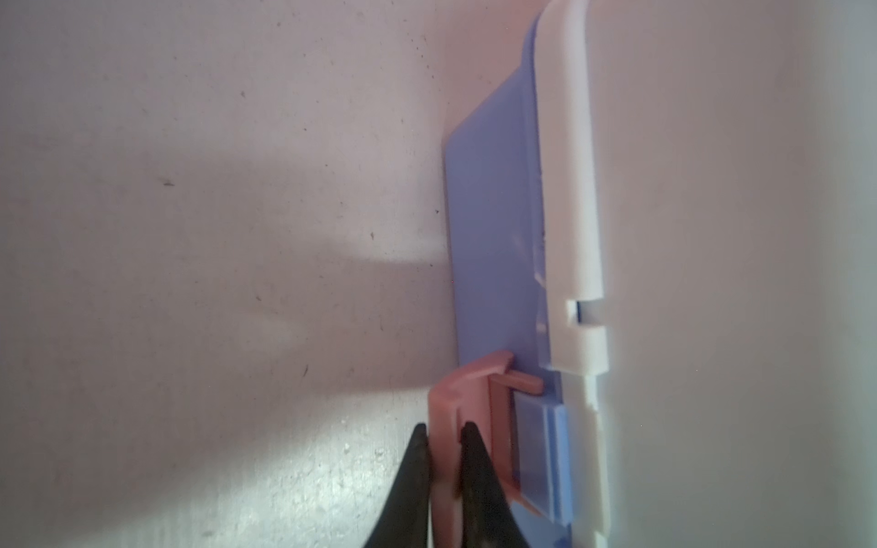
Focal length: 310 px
### Should the gripper move down or up in the image if it needs to close in on the pink latch located at <469, 384>?
up

### which way should the gripper go, right or left, to give the white lid located at <569, 190> more room?
left

### Which vertical direction in the frame gets the white lid located at <569, 190> over to the pink latch located at <469, 384>?
down

